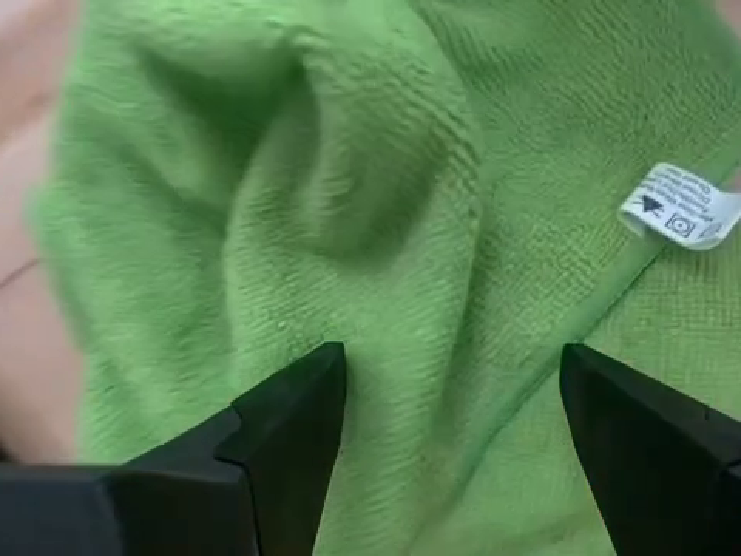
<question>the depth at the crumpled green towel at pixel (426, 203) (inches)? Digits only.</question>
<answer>4</answer>
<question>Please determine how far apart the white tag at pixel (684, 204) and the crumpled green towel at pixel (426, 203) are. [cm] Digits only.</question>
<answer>6</answer>
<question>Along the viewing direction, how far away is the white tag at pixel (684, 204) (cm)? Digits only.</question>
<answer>12</answer>
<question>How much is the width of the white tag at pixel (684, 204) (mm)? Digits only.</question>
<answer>24</answer>
